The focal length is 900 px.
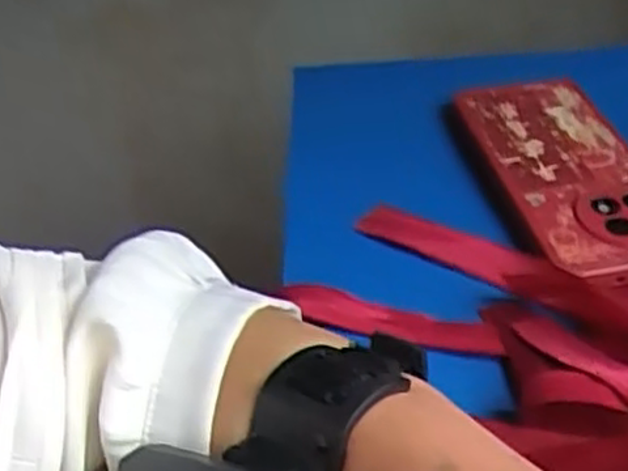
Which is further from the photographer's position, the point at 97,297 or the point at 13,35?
the point at 13,35

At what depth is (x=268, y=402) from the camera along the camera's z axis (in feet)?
0.889

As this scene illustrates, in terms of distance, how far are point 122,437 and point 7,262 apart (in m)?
0.072

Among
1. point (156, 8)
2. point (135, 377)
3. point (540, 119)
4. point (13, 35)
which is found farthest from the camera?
point (13, 35)

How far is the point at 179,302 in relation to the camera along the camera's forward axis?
30.8 centimetres

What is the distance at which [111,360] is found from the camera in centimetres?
28.0

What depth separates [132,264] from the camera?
0.311m

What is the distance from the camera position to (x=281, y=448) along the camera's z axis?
10.29 inches

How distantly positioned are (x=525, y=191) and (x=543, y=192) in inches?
0.39

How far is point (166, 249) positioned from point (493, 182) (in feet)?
0.886

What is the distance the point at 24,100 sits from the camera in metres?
1.031

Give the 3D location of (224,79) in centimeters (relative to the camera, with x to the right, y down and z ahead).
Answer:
(-8.9, -15.6, 89.7)

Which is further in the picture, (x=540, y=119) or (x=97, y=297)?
(x=540, y=119)

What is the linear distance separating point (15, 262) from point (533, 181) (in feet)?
0.835

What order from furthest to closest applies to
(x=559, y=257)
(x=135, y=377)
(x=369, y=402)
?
(x=559, y=257) > (x=135, y=377) > (x=369, y=402)

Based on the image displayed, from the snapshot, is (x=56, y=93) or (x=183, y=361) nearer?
(x=183, y=361)

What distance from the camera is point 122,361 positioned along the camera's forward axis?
0.281 m

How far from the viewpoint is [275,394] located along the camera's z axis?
0.889ft

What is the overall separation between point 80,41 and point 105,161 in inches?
5.23

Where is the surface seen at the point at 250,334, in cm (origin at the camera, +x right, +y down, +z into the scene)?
(-2.1, 3.2, 29.4)

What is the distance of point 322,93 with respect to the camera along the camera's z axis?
567mm

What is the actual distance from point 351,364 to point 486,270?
0.144 metres

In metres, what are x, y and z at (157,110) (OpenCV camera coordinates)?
(-0.169, -0.135, 0.975)
